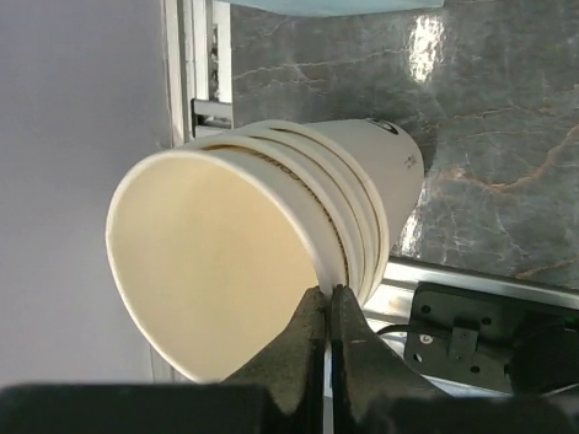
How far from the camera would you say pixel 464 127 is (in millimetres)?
279

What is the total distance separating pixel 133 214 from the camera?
0.169 meters

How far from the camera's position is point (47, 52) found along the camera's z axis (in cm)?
28.0

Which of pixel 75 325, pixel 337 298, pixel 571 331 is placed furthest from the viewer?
pixel 75 325

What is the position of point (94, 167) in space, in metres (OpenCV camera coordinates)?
(-0.127, -0.032, 0.328)

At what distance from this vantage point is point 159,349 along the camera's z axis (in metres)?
0.176

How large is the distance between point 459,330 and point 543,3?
203mm

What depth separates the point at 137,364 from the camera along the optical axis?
1.353 feet

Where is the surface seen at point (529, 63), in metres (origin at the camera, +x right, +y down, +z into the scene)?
(0.132, -0.085, 0.255)

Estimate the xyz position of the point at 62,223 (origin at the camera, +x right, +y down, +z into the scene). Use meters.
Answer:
(-0.140, 0.004, 0.311)

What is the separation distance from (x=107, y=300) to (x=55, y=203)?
93mm

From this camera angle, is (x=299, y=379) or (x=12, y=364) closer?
(x=299, y=379)

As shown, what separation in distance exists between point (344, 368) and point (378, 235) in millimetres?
106

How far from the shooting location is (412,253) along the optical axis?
0.318 m

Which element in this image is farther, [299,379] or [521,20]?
[521,20]

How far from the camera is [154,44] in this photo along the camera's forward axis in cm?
35.0

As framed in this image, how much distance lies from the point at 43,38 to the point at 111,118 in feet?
0.222

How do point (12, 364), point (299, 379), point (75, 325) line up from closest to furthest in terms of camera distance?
point (299, 379), point (12, 364), point (75, 325)

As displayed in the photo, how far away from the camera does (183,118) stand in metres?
0.365

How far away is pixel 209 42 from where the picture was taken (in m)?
0.327

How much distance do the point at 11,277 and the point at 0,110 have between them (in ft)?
0.300

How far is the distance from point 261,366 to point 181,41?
30.5 cm

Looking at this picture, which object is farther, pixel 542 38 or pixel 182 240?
pixel 542 38
